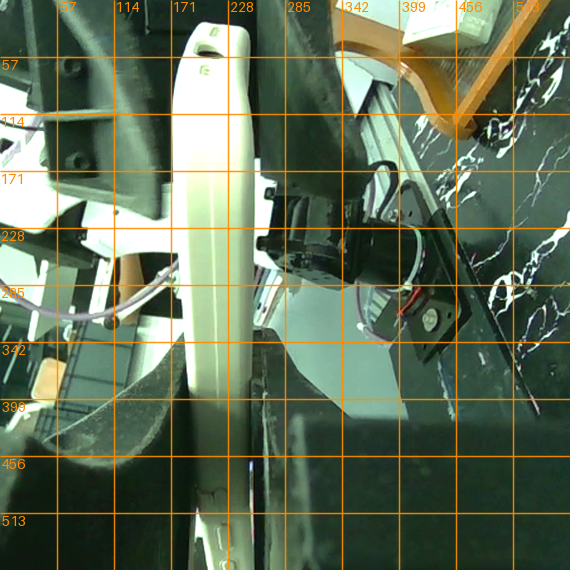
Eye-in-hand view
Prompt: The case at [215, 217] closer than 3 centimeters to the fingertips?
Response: No.

